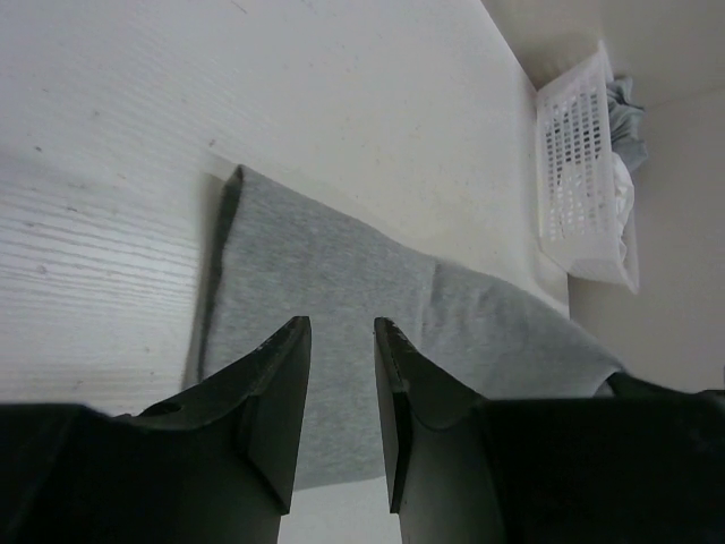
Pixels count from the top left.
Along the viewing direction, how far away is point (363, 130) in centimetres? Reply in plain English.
In camera coordinates, point (363, 130) has a depth of 32.9 cm.
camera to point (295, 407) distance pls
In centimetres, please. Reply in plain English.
The camera sees point (295, 407) at a depth of 12.8 cm.
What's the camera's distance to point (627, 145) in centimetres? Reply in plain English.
Measured from the camera, point (627, 145) is 70.5 cm away.
